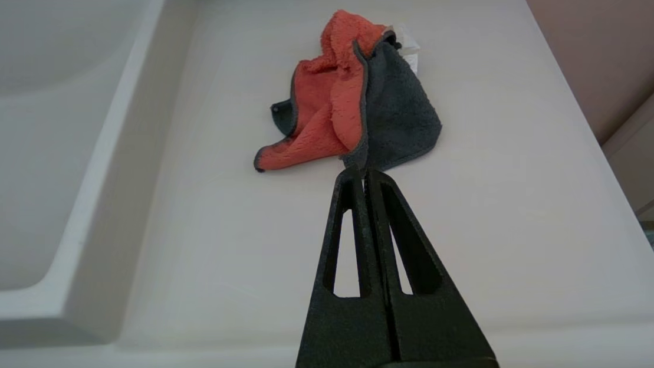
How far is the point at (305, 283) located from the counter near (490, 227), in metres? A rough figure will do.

I'd say 0.14m.

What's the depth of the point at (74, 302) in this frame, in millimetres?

223mm.

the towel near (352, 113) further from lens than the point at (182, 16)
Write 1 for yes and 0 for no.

0

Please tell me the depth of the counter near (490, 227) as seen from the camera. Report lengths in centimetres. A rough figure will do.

Roughly 28cm.

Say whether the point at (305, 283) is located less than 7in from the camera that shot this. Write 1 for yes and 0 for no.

0

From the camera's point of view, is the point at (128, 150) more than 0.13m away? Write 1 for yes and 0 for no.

1

